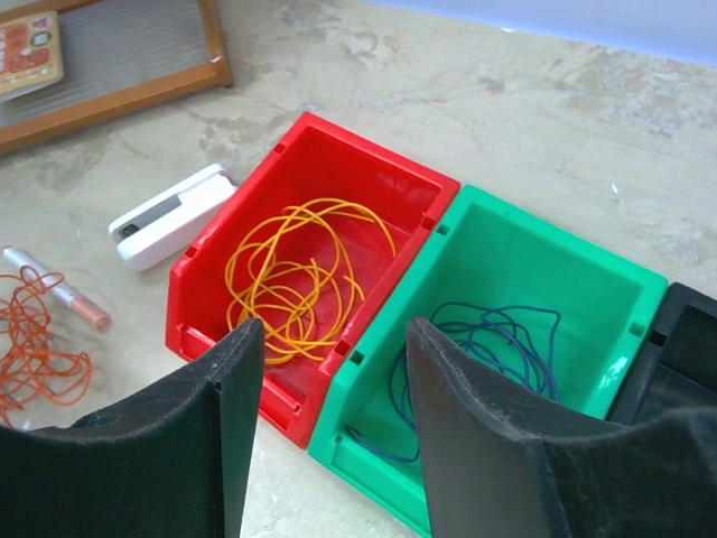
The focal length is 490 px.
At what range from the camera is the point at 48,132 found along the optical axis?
1.404 ft

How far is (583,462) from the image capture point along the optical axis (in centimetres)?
4.7

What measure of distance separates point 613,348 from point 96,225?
392 mm

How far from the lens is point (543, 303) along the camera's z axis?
32.1 cm

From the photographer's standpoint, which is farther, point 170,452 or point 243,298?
point 243,298

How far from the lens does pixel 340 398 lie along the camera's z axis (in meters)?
0.254

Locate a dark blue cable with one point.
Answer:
(514, 340)

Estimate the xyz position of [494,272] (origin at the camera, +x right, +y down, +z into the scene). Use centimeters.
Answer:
(9.1, 0.3, 33.1)

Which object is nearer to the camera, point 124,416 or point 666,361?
point 124,416

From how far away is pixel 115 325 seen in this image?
364 mm

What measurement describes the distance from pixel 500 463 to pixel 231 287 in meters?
0.286

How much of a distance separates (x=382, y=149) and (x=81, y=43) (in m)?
0.383

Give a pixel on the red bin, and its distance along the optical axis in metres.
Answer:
[214,263], 0.308 metres

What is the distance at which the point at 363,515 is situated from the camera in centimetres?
29.6

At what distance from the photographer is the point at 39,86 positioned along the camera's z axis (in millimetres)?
451

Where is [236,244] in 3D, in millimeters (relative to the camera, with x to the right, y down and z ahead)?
(-80, -16, 318)

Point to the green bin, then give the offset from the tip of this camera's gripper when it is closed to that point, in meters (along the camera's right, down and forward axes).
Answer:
(595, 269), offset (0.136, -0.017, 0.120)

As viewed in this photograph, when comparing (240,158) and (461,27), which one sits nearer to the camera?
(240,158)

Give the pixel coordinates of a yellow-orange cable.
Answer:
(304, 280)

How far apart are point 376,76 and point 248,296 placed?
237 millimetres

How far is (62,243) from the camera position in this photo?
40.0 cm
